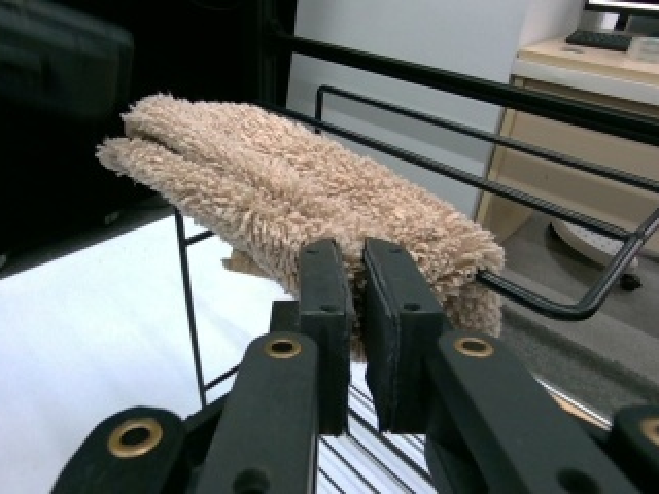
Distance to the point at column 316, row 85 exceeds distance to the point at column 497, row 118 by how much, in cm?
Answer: Roughly 39.9 cm.
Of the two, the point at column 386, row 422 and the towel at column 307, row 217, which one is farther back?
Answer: The towel at column 307, row 217.
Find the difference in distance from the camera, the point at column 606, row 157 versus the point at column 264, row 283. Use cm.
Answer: Roughly 66.2 cm.
